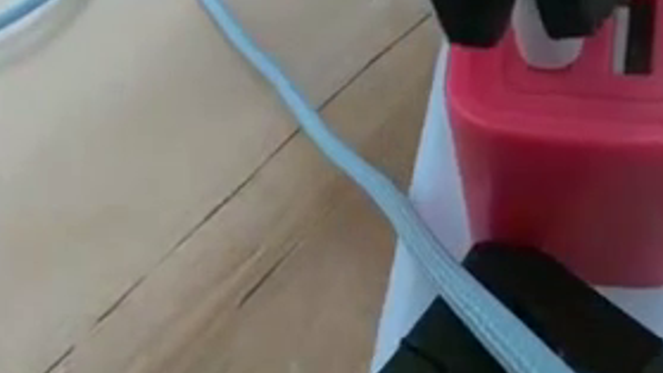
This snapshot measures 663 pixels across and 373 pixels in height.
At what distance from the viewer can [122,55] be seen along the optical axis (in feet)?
0.699

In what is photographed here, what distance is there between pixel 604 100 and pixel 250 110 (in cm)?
11.7

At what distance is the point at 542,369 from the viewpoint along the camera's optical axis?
0.078 m

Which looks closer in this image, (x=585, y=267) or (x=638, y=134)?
(x=638, y=134)

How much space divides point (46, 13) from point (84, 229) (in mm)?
77

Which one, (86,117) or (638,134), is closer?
(638,134)

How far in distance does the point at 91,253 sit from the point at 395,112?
0.076 metres

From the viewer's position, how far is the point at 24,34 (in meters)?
0.226

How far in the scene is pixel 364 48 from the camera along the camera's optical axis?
19.3cm

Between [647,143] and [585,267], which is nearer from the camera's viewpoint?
[647,143]

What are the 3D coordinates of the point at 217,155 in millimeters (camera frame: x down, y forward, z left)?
(-8, 188, 26)

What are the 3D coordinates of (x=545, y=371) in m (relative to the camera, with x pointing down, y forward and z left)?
(0.019, 0.077, -0.022)

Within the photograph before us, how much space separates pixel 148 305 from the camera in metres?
0.172

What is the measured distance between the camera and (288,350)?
0.158 metres

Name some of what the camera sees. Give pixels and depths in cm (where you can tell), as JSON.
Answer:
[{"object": "white power strip", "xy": [402, 298]}, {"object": "white USB plug", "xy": [550, 43]}, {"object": "red USB charger cube", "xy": [597, 150], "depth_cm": 8.8}]

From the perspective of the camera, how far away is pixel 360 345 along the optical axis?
6.10 inches

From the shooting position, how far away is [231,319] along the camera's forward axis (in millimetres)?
165

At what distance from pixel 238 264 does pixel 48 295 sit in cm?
4.3
